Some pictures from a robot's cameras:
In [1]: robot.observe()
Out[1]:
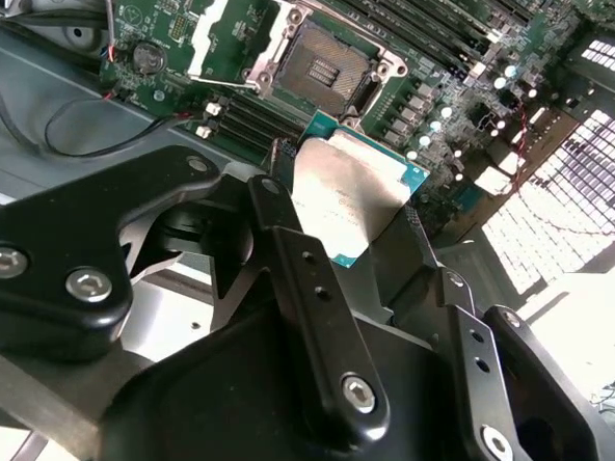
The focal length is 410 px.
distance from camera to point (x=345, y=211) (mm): 152
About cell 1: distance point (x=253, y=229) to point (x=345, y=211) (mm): 58
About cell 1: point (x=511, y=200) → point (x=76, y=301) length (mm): 313
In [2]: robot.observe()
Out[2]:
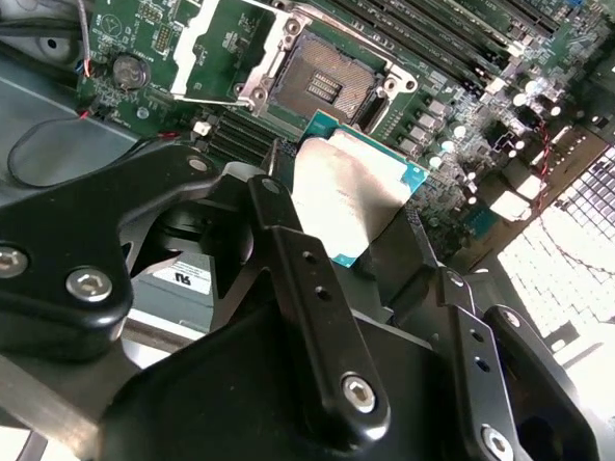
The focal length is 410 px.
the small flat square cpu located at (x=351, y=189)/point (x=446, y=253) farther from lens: point (x=446, y=253)
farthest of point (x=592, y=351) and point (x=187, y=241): point (x=592, y=351)
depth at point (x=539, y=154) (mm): 275
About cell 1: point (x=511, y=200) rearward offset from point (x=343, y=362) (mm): 240
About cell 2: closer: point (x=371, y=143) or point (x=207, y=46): point (x=371, y=143)
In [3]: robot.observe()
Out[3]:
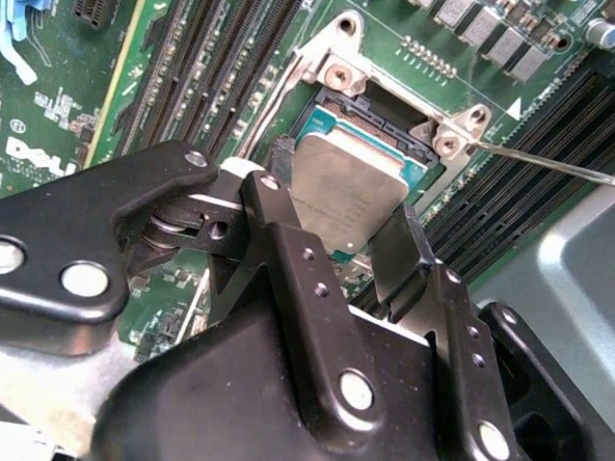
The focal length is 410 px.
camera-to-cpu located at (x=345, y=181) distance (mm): 142
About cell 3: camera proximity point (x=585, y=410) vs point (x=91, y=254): point (x=91, y=254)
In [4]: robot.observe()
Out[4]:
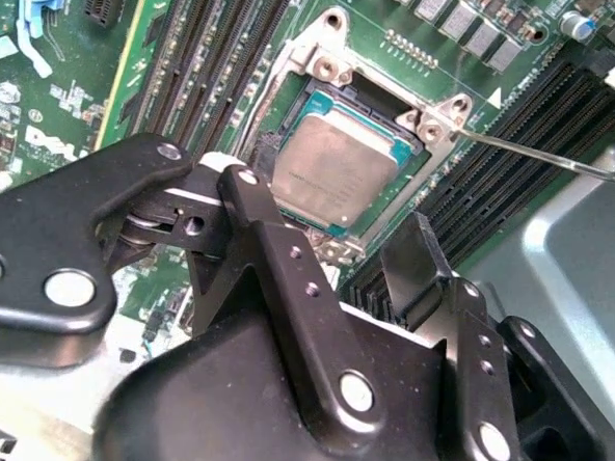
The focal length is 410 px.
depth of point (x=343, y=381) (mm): 61
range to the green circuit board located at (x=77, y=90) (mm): 151
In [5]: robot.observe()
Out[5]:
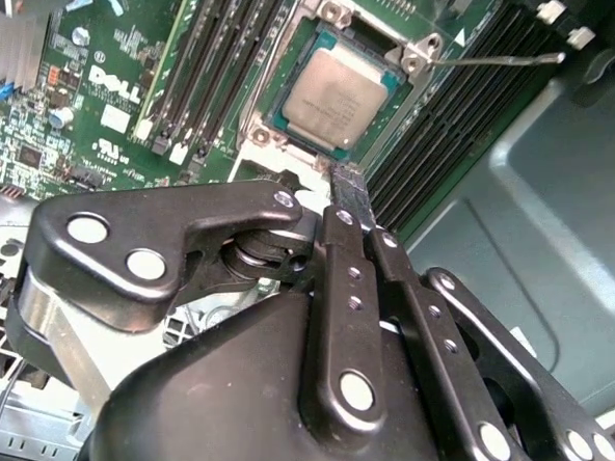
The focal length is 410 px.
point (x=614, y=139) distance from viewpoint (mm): 170
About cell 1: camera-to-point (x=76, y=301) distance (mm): 60
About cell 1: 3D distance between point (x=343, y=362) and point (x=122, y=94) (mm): 299
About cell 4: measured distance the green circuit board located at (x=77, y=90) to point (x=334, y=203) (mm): 108
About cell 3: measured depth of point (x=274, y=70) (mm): 133
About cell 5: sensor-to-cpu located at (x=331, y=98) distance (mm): 203
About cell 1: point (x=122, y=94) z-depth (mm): 300
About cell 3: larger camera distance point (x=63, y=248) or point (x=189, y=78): point (x=189, y=78)
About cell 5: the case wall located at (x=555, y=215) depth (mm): 179
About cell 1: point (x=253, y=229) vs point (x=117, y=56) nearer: point (x=253, y=229)
